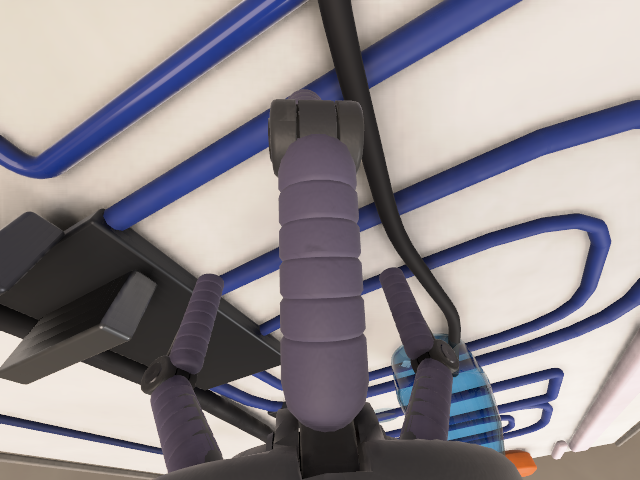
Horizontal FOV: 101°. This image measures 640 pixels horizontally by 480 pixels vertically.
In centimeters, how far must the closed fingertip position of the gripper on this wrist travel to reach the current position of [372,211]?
6.2

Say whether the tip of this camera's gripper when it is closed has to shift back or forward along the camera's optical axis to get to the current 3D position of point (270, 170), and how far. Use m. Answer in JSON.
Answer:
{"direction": "forward", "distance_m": 0.026}

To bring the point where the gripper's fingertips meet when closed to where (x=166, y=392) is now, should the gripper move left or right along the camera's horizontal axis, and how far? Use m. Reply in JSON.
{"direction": "left", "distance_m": 0.047}

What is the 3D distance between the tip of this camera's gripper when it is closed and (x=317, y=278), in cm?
9.3

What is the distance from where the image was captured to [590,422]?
58.7 cm

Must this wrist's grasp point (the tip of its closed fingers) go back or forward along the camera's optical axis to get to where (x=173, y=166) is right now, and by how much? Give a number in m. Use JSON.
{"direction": "forward", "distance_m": 0.019}

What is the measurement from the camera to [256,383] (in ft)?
1.133

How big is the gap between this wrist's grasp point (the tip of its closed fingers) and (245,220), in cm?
6.4

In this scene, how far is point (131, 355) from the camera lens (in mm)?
247

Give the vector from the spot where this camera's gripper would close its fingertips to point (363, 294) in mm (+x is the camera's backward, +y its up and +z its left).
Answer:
(-97, -49, -45)

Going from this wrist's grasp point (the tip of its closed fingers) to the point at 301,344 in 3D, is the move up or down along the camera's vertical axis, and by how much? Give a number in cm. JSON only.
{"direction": "down", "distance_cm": 1.7}

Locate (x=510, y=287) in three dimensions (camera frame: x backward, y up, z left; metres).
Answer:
(-0.254, -0.046, -0.183)

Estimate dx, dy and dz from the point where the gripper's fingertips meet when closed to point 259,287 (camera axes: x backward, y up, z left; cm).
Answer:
(-9.3, -4.2, 4.3)

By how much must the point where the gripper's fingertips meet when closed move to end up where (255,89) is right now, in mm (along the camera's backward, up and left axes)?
(2, 72, 23)

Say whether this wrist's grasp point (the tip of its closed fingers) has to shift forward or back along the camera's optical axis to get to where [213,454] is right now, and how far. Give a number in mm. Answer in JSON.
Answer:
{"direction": "back", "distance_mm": 54}

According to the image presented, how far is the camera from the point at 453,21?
110mm

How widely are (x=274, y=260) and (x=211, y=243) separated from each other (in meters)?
0.046

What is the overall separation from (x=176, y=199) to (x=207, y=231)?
33mm

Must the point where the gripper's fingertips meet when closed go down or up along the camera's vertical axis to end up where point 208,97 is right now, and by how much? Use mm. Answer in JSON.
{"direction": "up", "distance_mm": 68}

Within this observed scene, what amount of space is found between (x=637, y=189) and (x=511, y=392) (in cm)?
41.4
